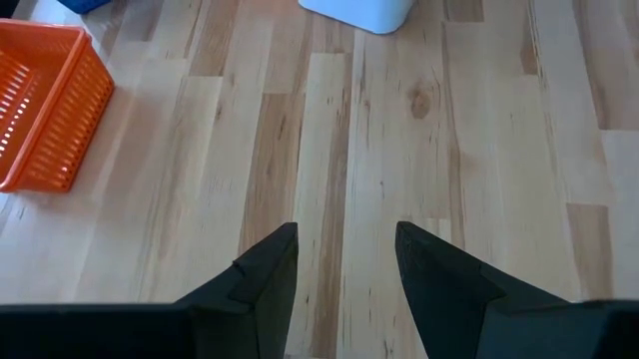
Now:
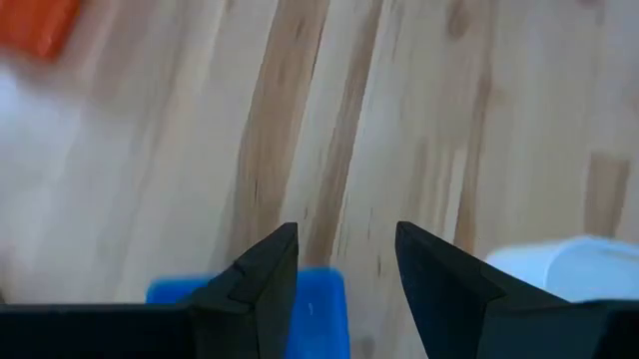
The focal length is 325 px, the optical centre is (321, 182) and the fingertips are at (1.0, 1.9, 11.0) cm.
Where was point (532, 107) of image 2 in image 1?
[502, 168]
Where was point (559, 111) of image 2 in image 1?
[527, 169]
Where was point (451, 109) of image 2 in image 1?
[428, 181]
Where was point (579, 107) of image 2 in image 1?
[544, 163]
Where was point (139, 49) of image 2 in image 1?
[143, 167]
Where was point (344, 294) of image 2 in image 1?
out of view
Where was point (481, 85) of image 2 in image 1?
[451, 154]
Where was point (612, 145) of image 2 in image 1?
[583, 194]
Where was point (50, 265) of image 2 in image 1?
out of view
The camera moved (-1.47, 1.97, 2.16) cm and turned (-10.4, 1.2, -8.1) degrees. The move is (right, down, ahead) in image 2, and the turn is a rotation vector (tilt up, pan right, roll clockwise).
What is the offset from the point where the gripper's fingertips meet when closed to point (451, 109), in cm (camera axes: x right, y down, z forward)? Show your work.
Match in image 1: (428, 181)
Lens distortion: small
With the camera's turn undone = (428, 181) rotated by (10.4, -1.2, 8.1) degrees = (425, 137)
Parallax in y = 137 − 109 = 28 px
Pixels from centre = 137 − 182 = -45 px
Depth = (focal length × move down − pixels from centre × move ahead) ÷ parallax = (325 × 1.97 − (-45) × 2.16) ÷ 28 = (640.25 − (-97.2)) ÷ 28 = 737.45 ÷ 28 = 26.3 cm
Right of the camera = (x − centre x) × depth ÷ focal length = (451 − 321) × 26.3 ÷ 325 = 10.5 cm
Down from the camera = (y − centre y) × depth ÷ focal length = (109 − 182) × 26.3 ÷ 325 = -5.9 cm
Offset = (right, down, depth) − fingertips = (10.5, -5.9, 26.3) − (1.0, 1.9, 11.0) = (9.5, -7.8, 15.3) cm
Between the fingers? no
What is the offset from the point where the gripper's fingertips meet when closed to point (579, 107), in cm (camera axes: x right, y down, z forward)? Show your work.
Match in image 1: (544, 163)
Lens distortion: small
With the camera's turn undone = (544, 163) rotated by (10.4, -1.2, 8.1) degrees = (543, 135)
Parallax in x = 543 − 579 = -36 px
Pixels from centre = 543 − 321 = 222 px
Depth = (focal length × move right − pixels from centre × move ahead) ÷ parallax = (325 × (-1.47) − 222 × 2.16) ÷ (-36) = (-477.75 − 479.52) ÷ (-36) = -957.27 ÷ (-36) = 26.6 cm
Right of the camera ≈ 21.5 cm
Down from the camera ≈ -6.3 cm
Offset = (right, down, depth) − fingertips = (21.5, -6.3, 26.6) − (1.0, 1.9, 11.0) = (20.5, -8.2, 15.6) cm
Between the fingers? no
